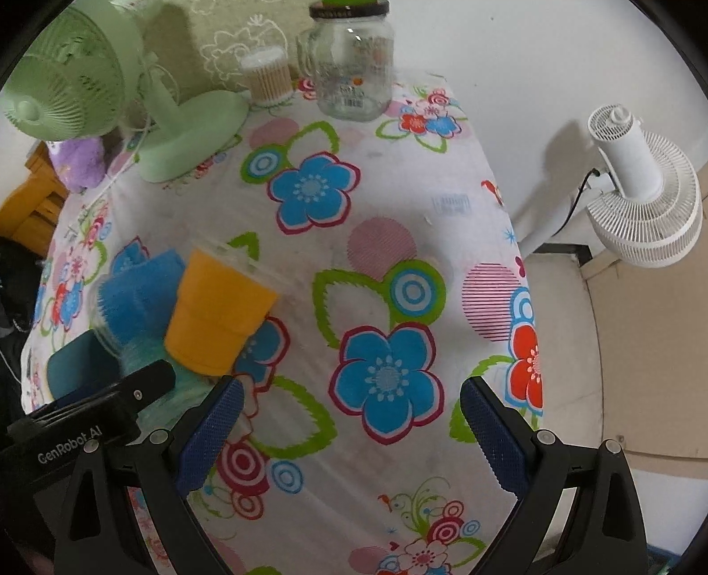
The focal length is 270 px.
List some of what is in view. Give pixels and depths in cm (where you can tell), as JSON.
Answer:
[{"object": "green lid", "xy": [349, 1]}, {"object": "cotton-swab box", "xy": [266, 75], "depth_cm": 24.5}, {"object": "purple plush toy", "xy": [79, 162]}, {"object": "orange cup", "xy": [216, 313], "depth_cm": 14.7}, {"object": "white floor fan", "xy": [642, 188]}, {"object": "green desk fan", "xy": [87, 87]}]

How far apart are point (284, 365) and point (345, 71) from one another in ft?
0.875

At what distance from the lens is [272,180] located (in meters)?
0.243

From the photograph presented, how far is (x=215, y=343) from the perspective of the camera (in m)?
0.152

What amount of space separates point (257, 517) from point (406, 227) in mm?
269

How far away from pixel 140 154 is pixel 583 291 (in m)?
1.497

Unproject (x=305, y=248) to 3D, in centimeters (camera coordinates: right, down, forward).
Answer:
(-3.9, -3.2, 21.7)

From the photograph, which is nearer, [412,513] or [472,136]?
[412,513]

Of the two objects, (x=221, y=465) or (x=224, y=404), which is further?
(x=221, y=465)

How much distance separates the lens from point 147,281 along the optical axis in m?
0.158

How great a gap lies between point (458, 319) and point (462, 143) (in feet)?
0.638

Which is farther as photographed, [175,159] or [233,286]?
[175,159]

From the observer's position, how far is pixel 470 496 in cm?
14.8

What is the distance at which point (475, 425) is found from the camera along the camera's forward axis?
0.095 m

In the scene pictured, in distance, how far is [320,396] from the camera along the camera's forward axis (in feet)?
0.592

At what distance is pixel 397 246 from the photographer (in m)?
0.214

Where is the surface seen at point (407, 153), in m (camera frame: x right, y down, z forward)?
(0.053, -0.134, 0.246)

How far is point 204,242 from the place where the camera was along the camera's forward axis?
0.227 meters
